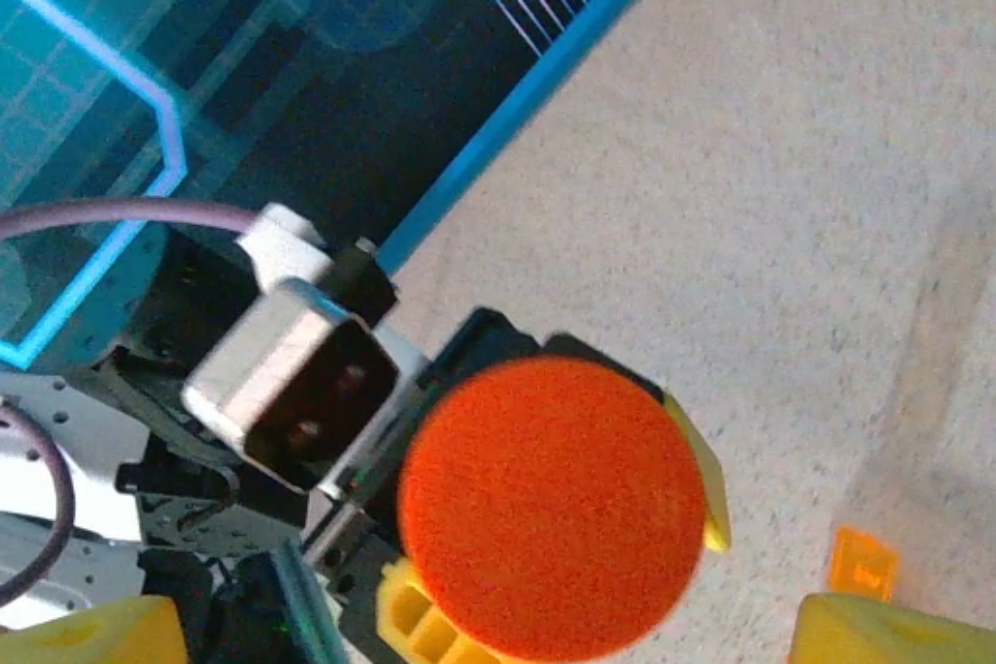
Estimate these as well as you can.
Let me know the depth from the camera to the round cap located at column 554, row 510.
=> 0.121 meters.
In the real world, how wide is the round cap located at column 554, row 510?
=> 0.048 meters.
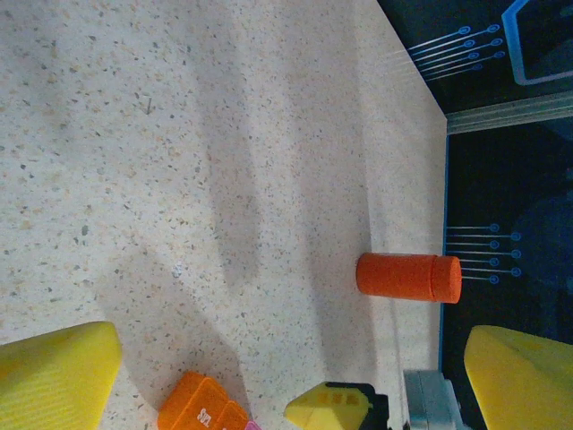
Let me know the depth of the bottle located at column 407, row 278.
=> 0.388 meters.
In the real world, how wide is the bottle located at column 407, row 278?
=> 0.051 meters.
